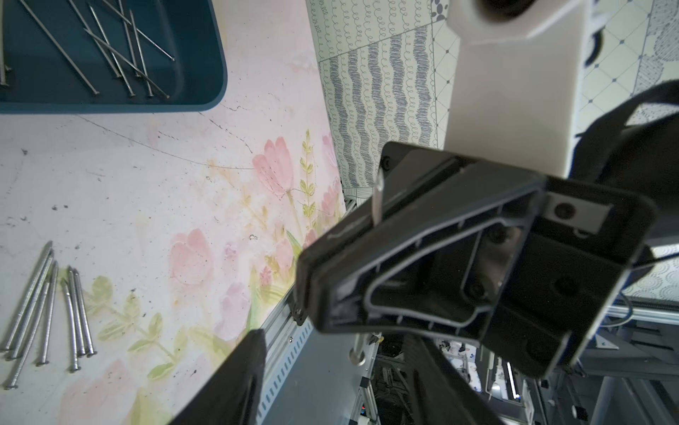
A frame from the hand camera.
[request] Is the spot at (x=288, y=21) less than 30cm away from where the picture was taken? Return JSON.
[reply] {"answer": false}
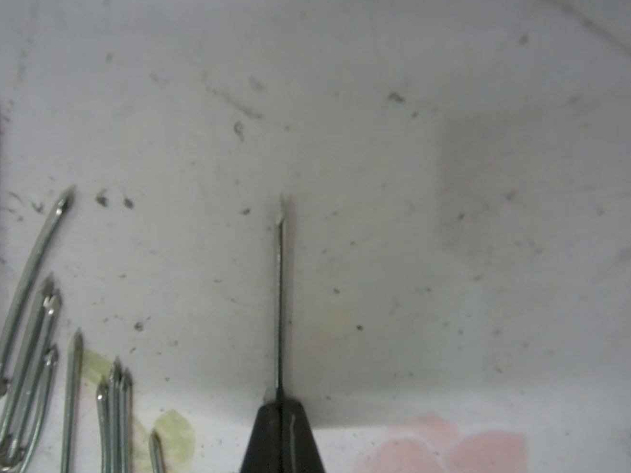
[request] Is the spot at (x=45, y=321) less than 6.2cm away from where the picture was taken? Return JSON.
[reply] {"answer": false}
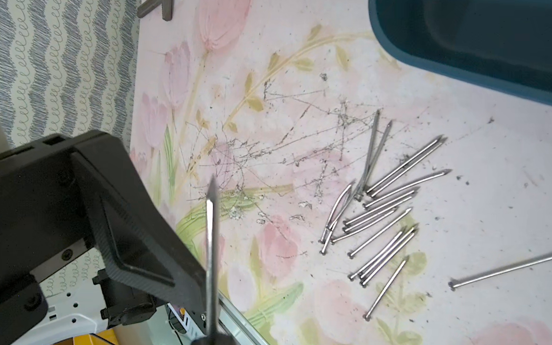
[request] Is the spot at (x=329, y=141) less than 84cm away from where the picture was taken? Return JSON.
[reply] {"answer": true}
